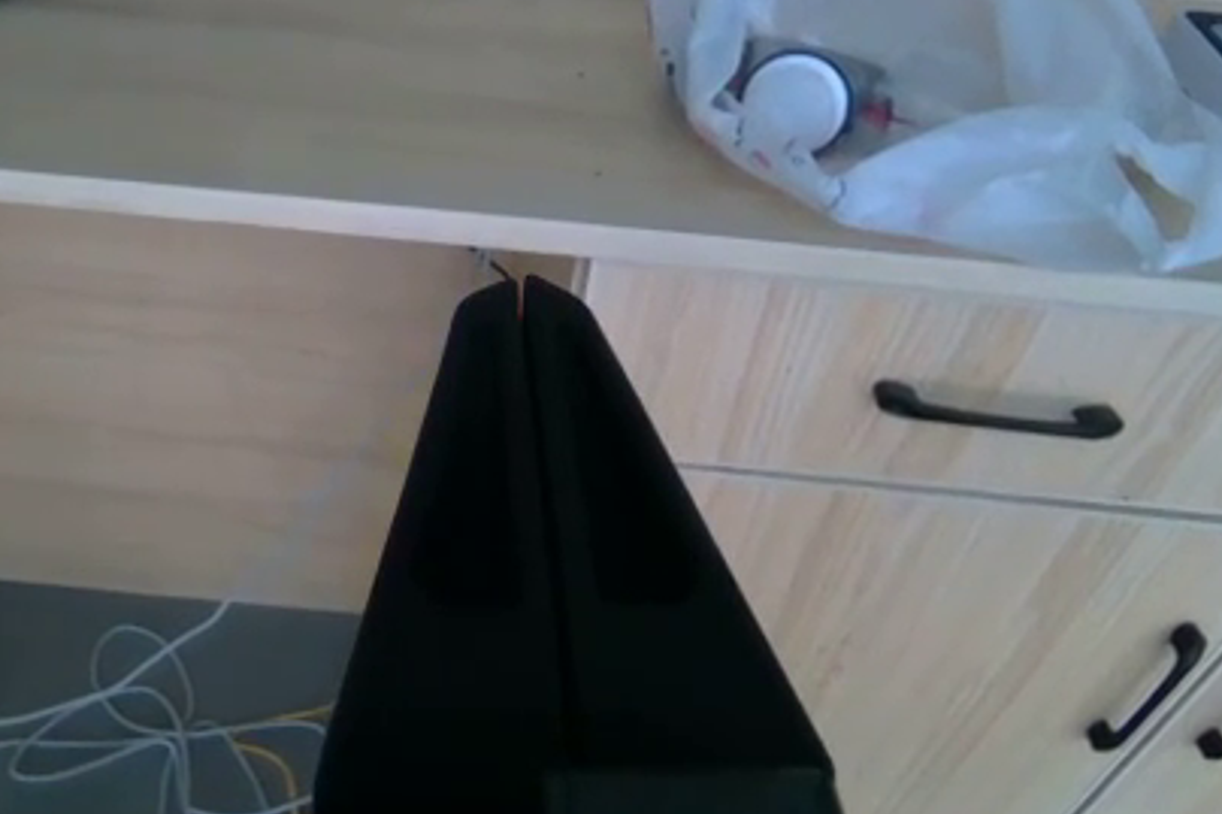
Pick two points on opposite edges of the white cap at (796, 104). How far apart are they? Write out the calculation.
Real size ≈ 5.7 cm
Endpoints: (742, 104), (851, 104)
Size in pixels = 851 − 742 = 109 px
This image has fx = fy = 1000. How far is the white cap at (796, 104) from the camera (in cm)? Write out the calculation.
Depth = focal length × real size ÷ size in pixels = 1000 × 5.7 ÷ 109 = 52.3 cm
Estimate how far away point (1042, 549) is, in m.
0.608
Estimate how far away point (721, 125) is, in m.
0.495
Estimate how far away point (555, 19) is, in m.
0.700
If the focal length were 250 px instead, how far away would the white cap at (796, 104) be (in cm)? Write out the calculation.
Depth = focal length × real size ÷ size in pixels = 250 × 5.7 ÷ 109 = 13.1 cm
